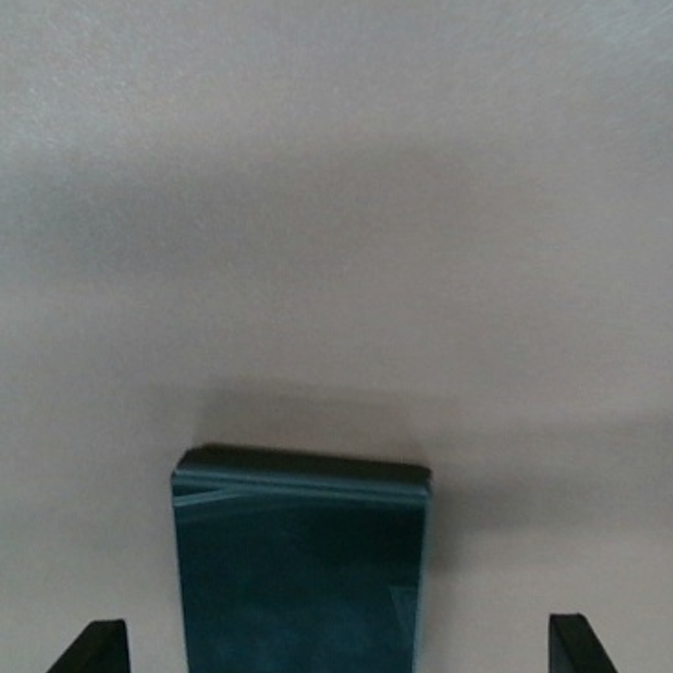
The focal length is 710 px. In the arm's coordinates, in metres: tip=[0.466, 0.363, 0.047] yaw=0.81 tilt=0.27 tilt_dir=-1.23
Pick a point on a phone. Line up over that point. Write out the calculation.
Phone: pixel (304, 581)
Spot straight below the gripper: (360, 548)
Gap right in the image ≈ -0.017 m
Gap up in the image ≈ -0.012 m
Image right, in the arm's axes = (cos(yaw), sin(yaw)) = (cos(0.81), sin(0.81)) = (0.689, 0.724)
Image up, in the arm's axes = (-sin(yaw), cos(yaw)) = (-0.724, 0.689)
Move = gap right · image right + gap up · image up = -0.017 · (0.689, 0.724) + (-0.012) · (-0.724, 0.689) = (-0.003, -0.021) m
New position = tip + move = (0.466, 0.363) + (-0.003, -0.021) = (0.463, 0.342) m
Length of the move = √((-0.003)² + (-0.021)²) = 0.021 m
Lined up to begin with (within 0.02 m)? 0.021 ≥ 0.02, so no
